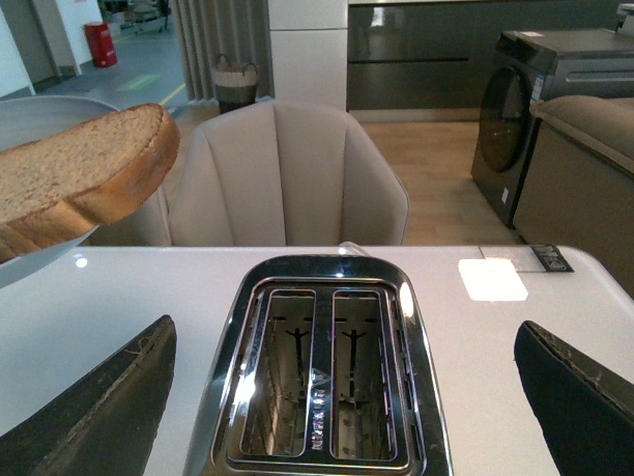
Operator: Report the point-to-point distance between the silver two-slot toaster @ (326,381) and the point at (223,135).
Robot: That's roughly 0.683 m.
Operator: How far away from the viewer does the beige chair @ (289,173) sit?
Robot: Approximately 0.898 m.
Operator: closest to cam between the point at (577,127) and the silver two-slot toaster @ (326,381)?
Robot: That would be the silver two-slot toaster @ (326,381).
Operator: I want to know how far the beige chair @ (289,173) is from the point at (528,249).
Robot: About 0.490 m.
